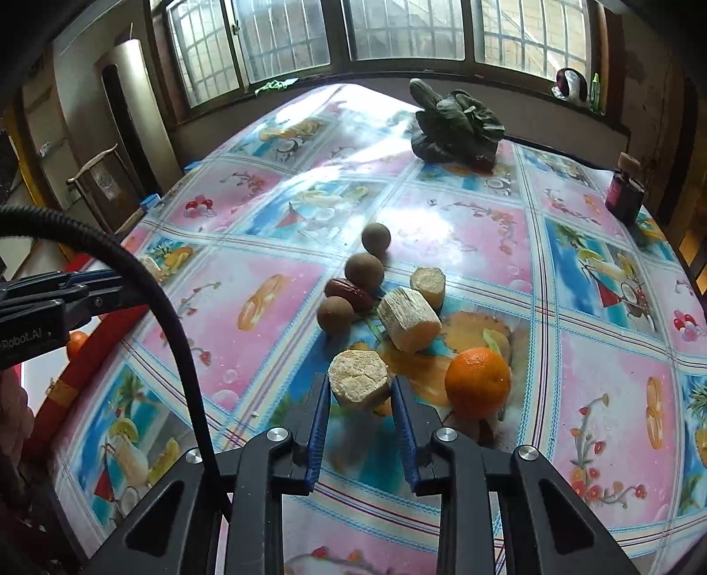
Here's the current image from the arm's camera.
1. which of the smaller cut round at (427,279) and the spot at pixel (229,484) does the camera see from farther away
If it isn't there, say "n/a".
smaller cut round at (427,279)
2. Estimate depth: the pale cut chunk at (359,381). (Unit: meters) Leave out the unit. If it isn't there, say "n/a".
0.116
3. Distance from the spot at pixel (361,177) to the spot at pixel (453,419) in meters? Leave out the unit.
0.282
